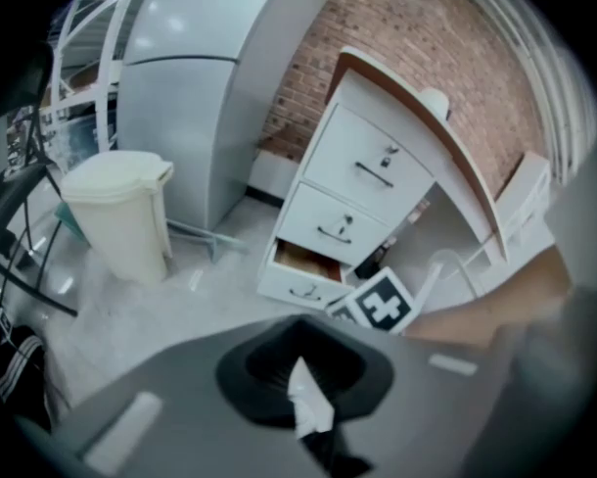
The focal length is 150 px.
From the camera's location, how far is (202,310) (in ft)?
1.38

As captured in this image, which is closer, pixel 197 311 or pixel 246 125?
pixel 197 311

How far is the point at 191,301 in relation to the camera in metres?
0.42

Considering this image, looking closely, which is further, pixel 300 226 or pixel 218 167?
pixel 218 167

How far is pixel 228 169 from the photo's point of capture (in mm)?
538

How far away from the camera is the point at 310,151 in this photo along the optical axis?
0.29 m

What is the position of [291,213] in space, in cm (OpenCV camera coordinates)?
(-1.9, -6.8, 38.1)

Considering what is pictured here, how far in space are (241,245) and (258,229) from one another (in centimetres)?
16.8

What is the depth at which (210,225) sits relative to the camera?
0.58 m

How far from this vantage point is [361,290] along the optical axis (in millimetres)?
158

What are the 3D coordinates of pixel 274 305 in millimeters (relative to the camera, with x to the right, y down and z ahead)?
(-96, 266, 554)

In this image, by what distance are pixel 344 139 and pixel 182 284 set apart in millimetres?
670

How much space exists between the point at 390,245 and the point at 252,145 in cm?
113.3

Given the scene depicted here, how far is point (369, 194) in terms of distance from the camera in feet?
1.11

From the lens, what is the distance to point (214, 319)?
420mm

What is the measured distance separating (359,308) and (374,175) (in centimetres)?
28.2

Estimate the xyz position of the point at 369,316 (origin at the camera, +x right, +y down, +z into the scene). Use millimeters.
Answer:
(79, 86, 142)

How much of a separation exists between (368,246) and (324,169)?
264 mm

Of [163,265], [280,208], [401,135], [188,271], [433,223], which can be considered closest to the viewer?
[401,135]

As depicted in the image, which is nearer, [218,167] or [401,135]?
[401,135]

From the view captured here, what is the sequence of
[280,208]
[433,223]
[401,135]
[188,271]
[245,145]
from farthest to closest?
1. [280,208]
2. [433,223]
3. [245,145]
4. [188,271]
5. [401,135]

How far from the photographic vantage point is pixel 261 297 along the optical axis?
1.816ft

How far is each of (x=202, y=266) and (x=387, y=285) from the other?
0.62 m
